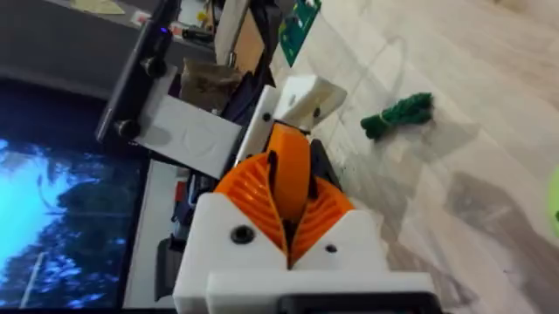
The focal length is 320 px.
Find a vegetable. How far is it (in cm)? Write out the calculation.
Location: (397, 114)
Edges: (362, 128), (432, 104)
Apparent span = √((432 - 362)² + (128 - 104)²) = 74 px
Real span ≈ 8.9 cm
Distance = focal length × real span / apparent span = 320 × 8.9 / 74 = 38.5 cm
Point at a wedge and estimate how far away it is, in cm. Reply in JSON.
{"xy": [288, 178], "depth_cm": 17.6}
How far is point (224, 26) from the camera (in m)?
2.557
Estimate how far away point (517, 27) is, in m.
0.278
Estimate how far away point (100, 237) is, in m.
3.386
